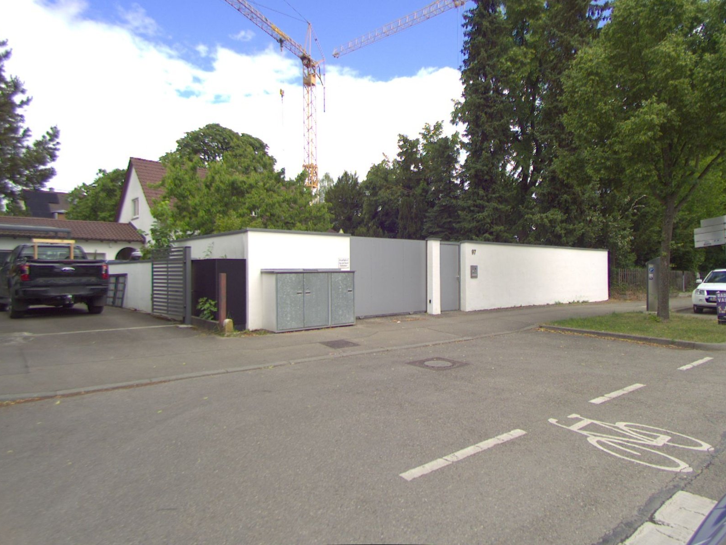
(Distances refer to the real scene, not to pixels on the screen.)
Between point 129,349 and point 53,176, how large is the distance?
4.04 m

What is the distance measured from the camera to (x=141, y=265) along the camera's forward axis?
1301cm

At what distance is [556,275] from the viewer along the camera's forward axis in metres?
17.8

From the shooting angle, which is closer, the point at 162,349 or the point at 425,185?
the point at 162,349

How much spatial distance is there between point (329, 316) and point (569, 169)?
8.05 meters

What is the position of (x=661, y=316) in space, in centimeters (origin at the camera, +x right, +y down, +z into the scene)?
(802, 114, 1179)

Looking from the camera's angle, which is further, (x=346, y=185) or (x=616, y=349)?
(x=346, y=185)

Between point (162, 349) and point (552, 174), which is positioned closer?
point (162, 349)

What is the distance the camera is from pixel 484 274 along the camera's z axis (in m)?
15.0

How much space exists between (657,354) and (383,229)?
25.7m

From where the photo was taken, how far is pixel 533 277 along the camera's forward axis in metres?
16.8

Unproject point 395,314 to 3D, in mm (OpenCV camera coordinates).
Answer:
(931, 1159, 12769)

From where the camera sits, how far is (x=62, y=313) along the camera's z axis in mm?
11844

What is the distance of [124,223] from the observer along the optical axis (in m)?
29.3

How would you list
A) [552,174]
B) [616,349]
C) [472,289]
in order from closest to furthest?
[616,349], [472,289], [552,174]

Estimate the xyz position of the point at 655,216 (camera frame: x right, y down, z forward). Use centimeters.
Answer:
(1431, -263, 2139)

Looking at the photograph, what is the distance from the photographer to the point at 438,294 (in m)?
13.6

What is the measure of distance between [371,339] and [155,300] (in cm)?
560

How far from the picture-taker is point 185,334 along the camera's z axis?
885 cm

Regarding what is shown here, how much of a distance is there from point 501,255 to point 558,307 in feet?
8.78

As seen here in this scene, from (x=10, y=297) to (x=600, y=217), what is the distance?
22.4 m

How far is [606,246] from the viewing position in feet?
70.7

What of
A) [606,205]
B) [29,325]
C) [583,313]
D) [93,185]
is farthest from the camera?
[93,185]
